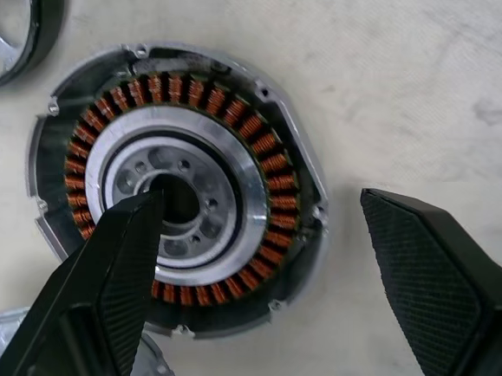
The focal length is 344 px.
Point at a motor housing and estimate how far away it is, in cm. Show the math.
Pixel: (177, 190)
Edges: (60, 85), (306, 281)
Apparent size = sqrt((306 - 60)^2 + (281 - 85)^2) = 315 px
Real size ≈ 9.6 cm
Distance = focal length * real size / apparent size = 344 * 9.6 / 315 = 10.5 cm
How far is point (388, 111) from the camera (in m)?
0.10
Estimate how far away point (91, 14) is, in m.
0.12
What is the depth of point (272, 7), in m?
0.10
